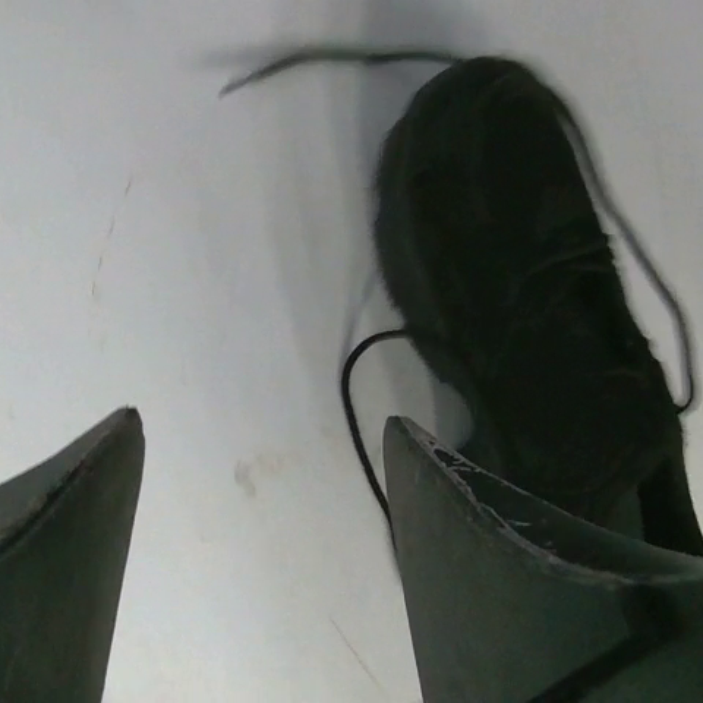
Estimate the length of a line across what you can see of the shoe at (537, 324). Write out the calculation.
Actual size ≈ 9.2 cm
Edges: (427, 364), (624, 293)
Size in the image = √((624 − 427)² + (364 − 293)²) = 209 px
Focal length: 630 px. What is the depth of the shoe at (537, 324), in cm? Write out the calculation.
Distance from the camera = focal length × actual size ÷ size in the image = 630 × 9.2 ÷ 209 = 27.7 cm
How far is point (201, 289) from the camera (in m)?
0.286
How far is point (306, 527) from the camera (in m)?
0.318
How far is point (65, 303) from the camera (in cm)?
26.7
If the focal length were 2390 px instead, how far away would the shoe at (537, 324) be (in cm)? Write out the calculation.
Distance from the camera = focal length × actual size ÷ size in the image = 2390 × 9.2 ÷ 209 = 105.2 cm
